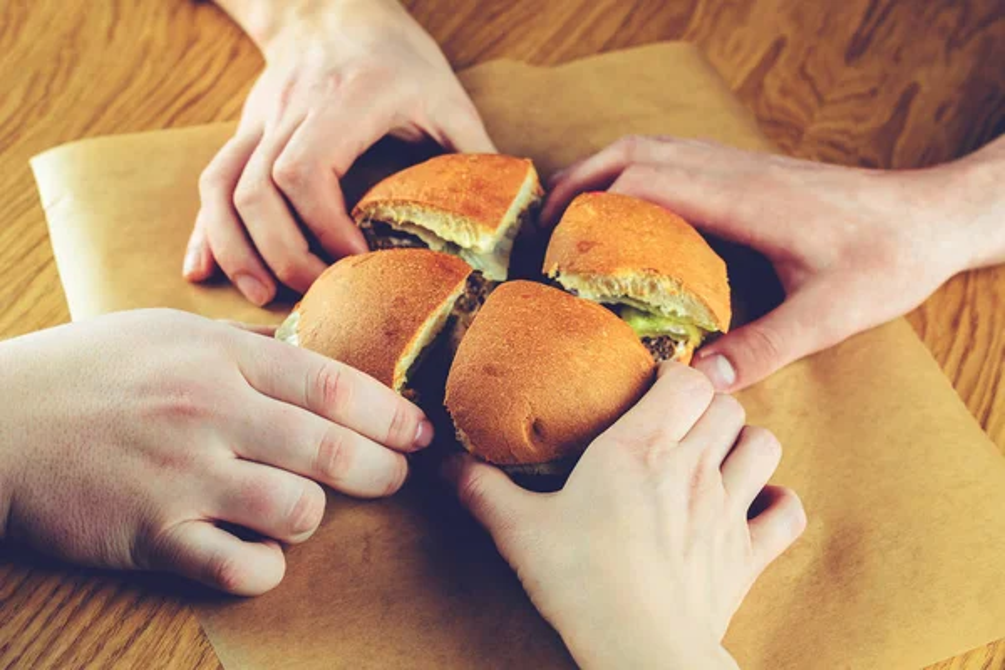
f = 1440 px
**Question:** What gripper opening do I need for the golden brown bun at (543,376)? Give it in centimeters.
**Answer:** Best guess: 7.0 cm.

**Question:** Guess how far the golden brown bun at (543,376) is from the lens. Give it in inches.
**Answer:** I'd estimate 19.6 in.

